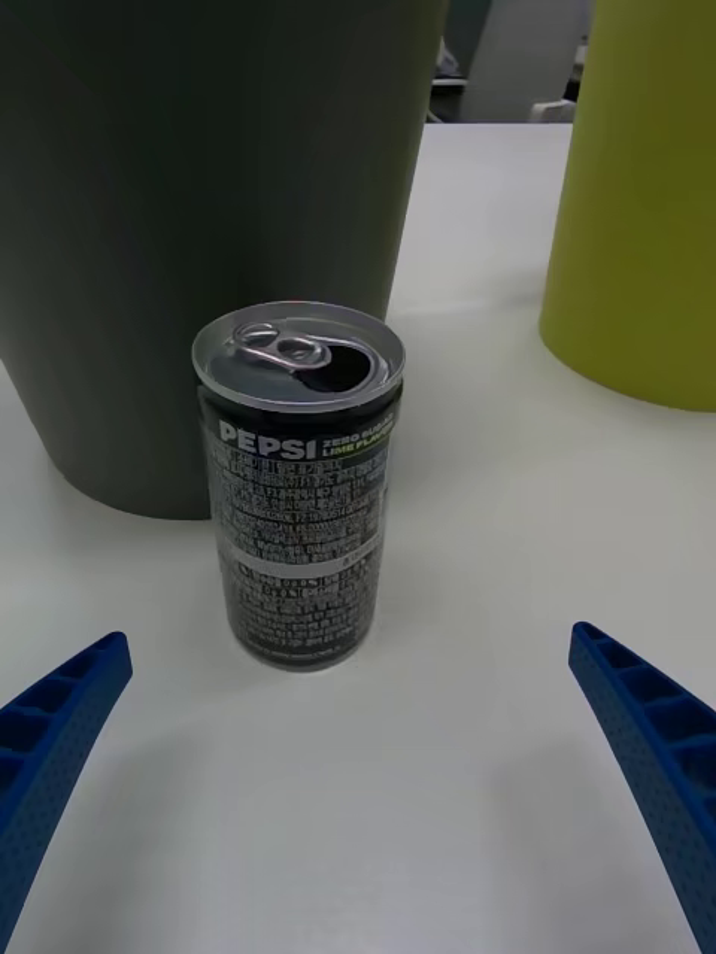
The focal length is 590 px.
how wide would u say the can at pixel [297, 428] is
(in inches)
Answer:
1.9in
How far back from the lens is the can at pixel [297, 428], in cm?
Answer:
13.0cm
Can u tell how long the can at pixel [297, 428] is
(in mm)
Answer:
114mm
